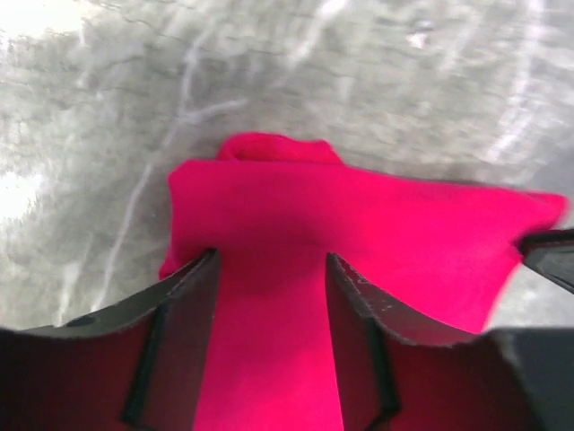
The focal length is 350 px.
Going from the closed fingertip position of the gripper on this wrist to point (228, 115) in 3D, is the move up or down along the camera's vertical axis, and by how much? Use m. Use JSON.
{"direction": "up", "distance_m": 0.060}

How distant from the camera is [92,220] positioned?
13.6 cm

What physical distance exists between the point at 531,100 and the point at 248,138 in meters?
0.20

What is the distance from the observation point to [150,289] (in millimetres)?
98

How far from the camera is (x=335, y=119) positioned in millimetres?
168

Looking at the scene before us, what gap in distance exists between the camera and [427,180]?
0.21 metres

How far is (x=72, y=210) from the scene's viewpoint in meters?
0.13

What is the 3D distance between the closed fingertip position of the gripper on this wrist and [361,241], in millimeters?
55

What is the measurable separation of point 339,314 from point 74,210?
0.10 meters

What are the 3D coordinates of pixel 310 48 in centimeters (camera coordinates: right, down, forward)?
(1.1, -7.3, 15.0)

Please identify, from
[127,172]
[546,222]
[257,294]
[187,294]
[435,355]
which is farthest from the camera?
[546,222]

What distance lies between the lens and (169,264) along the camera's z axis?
153 mm

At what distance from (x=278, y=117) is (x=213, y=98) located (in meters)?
0.03

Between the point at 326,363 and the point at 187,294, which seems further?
the point at 326,363

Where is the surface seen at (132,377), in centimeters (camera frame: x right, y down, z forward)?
(-3.0, 3.1, 6.8)

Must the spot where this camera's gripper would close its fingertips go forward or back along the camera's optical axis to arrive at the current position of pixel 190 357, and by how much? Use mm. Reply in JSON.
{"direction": "back", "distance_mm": 41}

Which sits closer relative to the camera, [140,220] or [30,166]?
[30,166]

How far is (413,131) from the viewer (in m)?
0.19

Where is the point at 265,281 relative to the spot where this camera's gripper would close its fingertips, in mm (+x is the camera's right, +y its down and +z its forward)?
(-4, 13, 19)

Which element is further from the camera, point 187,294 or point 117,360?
point 187,294

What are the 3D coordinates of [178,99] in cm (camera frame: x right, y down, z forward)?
(-4.1, -4.5, 13.4)

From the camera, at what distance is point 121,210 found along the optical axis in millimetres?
140

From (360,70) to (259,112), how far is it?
54 millimetres

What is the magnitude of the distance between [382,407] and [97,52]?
0.13 meters

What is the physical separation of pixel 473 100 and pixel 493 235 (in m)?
0.08

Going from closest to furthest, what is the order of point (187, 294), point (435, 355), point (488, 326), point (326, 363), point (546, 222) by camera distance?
point (435, 355), point (187, 294), point (326, 363), point (546, 222), point (488, 326)

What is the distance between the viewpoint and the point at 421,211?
0.615 ft
